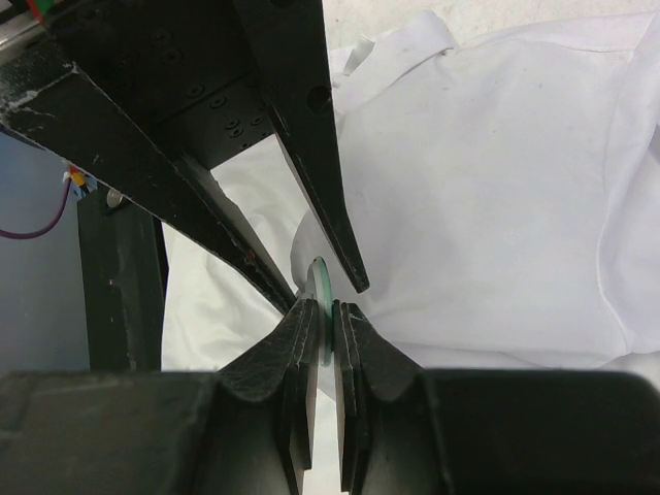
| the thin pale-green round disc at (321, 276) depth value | 15.0 cm |
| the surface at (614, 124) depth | 23.9 cm |
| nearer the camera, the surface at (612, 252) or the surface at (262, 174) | The surface at (612, 252) |
